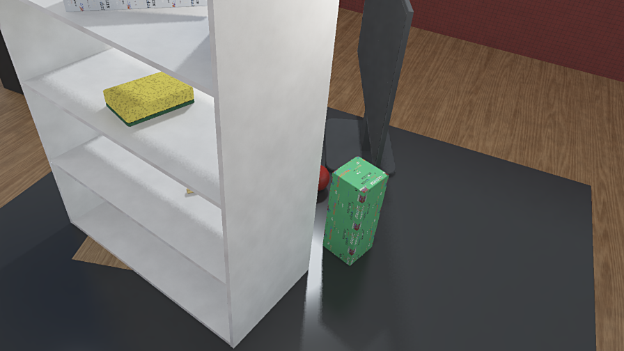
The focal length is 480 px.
[request] Between the sponge at (147, 97) and the spot at (331, 32), how far is it (cm)? Roughly is fine.
[reply] around 28 cm
[request] distance from the monitor at (377, 88) to the box at (354, 209) (cm)? Roughly is fine.
[reply] around 26 cm
[request] What's the distance from my viewpoint to the box at (354, 209) (cm)? Roughly is fine.
[reply] around 84 cm
